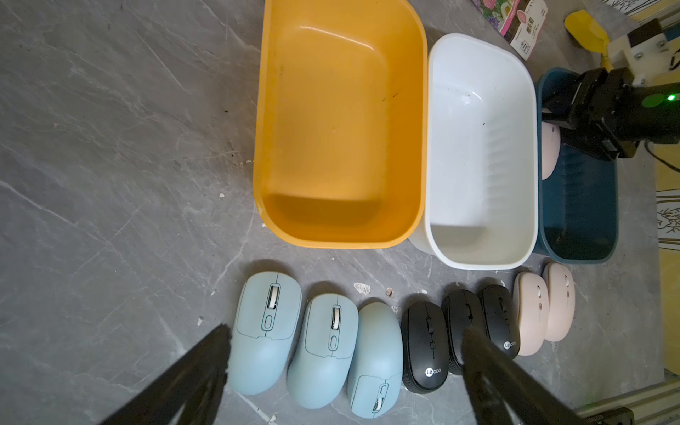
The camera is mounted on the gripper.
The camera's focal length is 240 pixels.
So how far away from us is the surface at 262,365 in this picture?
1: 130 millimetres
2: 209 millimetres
2
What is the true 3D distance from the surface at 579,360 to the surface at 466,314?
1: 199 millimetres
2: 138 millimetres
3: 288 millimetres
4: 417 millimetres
3
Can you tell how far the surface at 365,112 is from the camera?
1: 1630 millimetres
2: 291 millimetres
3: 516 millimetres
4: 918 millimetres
2
